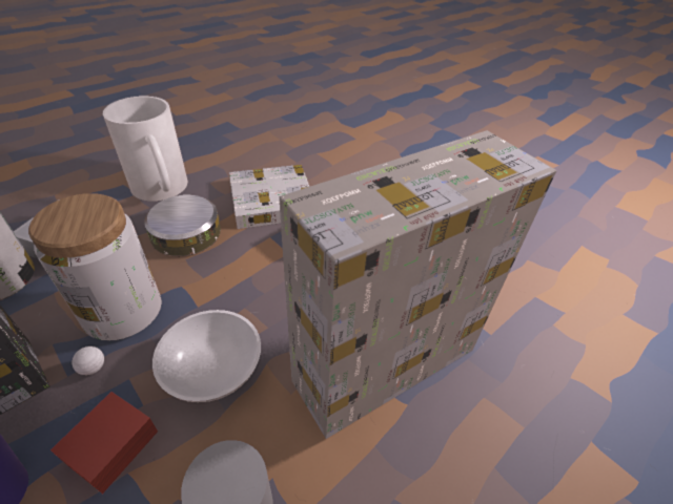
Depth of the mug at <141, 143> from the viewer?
Around 520 millimetres
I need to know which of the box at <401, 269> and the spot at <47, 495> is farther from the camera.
The spot at <47, 495>
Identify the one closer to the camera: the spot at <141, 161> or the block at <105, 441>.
The block at <105, 441>
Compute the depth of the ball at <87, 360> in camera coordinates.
Around 373 millimetres
